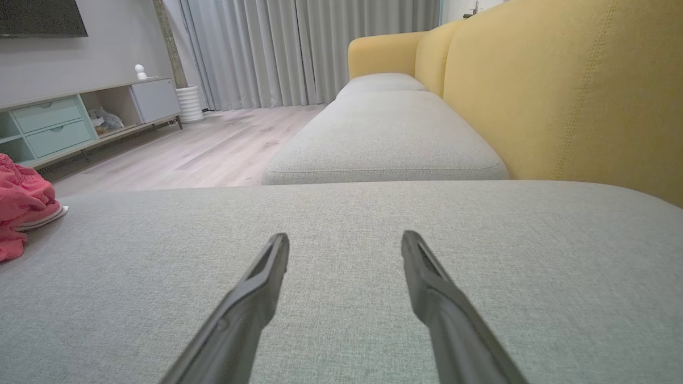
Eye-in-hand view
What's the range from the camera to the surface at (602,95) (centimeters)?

45.6 cm

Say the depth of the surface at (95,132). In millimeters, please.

1972 mm

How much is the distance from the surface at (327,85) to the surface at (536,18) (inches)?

123.1 in

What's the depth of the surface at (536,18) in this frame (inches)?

23.9 in

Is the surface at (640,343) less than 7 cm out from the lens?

No

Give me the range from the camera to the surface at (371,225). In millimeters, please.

301 mm

